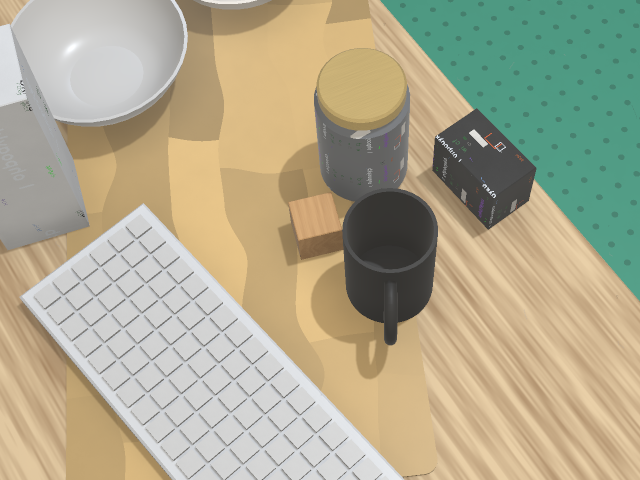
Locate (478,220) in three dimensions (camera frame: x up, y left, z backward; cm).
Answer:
(1.7, -13.5, -95.5)

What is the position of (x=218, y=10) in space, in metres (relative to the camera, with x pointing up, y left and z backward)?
(0.219, 0.097, -1.069)

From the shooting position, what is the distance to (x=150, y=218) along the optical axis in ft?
3.13

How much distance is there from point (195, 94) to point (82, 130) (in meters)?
0.11

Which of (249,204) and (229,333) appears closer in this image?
(229,333)

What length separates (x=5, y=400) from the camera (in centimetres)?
90.2

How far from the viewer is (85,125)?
0.97 meters

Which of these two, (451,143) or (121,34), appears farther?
(121,34)

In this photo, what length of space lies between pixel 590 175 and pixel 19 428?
1099 millimetres

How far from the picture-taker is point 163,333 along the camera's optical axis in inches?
35.48

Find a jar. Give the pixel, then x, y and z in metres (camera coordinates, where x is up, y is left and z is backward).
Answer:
(362, 122), at (0.089, -0.032, -0.855)

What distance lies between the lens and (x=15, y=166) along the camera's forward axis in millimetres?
860

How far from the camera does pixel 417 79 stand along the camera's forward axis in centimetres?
102.4

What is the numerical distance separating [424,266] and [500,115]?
99.8cm

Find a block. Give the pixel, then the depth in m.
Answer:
(316, 225), 0.916 m

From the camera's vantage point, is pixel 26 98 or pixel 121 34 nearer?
pixel 26 98

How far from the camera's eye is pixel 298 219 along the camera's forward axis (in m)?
0.92

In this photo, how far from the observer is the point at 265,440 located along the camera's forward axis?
85.7 cm

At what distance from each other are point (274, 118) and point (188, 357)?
9.58 inches
